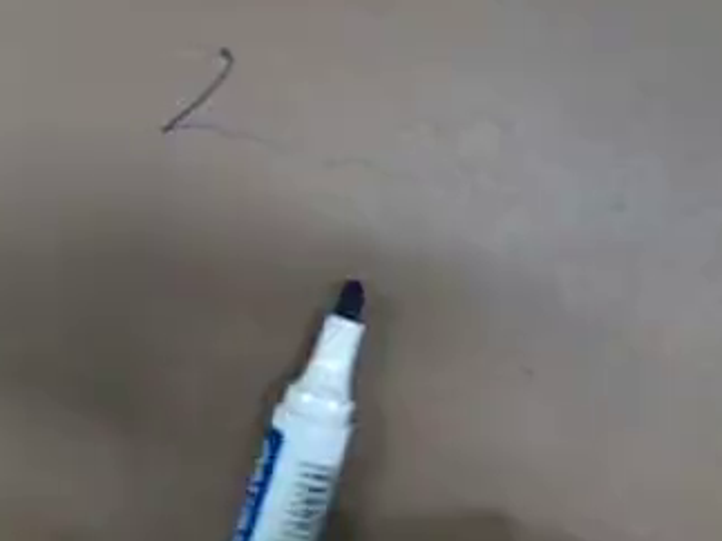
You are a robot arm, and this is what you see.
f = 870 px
How much distance separates the camera from pixel (566, 325)? In millimetres, please. 168
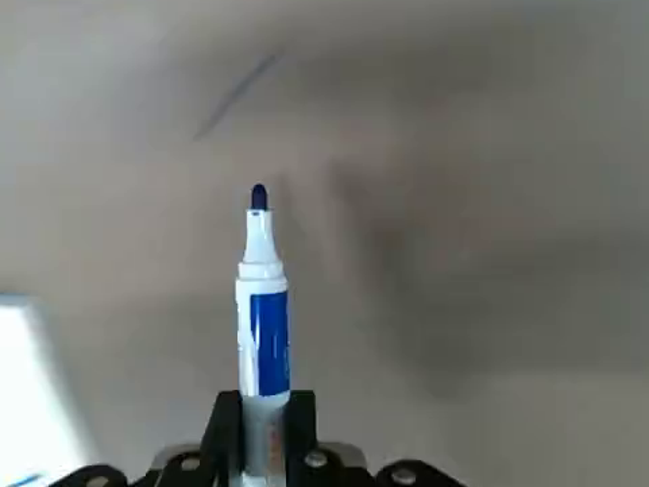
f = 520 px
How much distance separates the camera from pixel (437, 324)? In millimetres, please. 174
